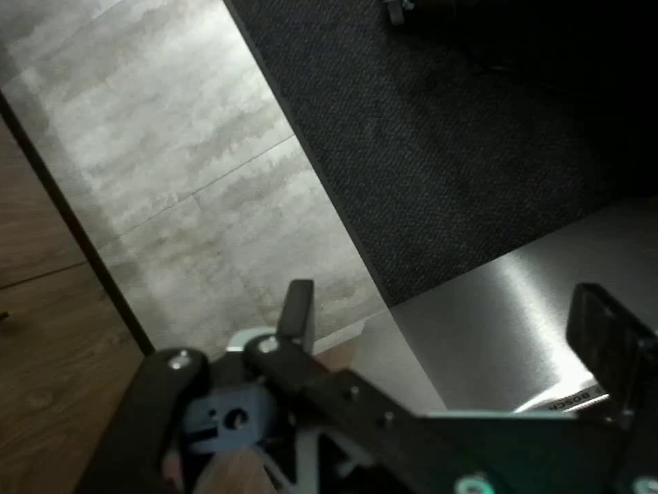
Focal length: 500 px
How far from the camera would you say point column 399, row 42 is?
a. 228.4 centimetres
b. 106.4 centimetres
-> b
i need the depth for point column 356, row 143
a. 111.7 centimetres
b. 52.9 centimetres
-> a
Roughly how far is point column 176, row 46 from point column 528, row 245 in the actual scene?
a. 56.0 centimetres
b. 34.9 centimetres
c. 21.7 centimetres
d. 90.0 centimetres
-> d
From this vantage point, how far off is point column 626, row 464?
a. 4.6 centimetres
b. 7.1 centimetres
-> b
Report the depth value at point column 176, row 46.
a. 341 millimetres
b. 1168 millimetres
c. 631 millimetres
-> b
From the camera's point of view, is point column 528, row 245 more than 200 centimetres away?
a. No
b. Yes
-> a
